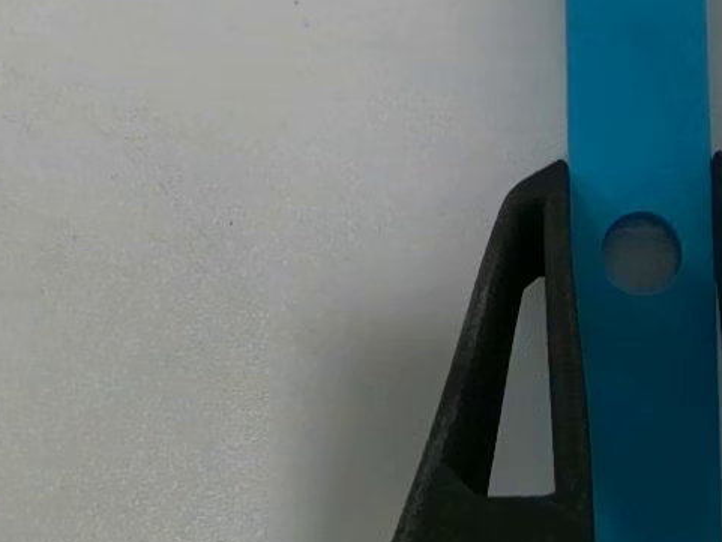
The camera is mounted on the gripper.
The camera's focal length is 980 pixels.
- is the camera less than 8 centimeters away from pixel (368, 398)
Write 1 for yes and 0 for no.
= 0
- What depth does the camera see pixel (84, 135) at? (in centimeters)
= 13.9
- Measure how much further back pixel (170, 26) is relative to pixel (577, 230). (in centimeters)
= 2.2
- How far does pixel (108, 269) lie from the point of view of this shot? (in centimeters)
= 13.7
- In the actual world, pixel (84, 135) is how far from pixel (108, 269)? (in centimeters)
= 1.8
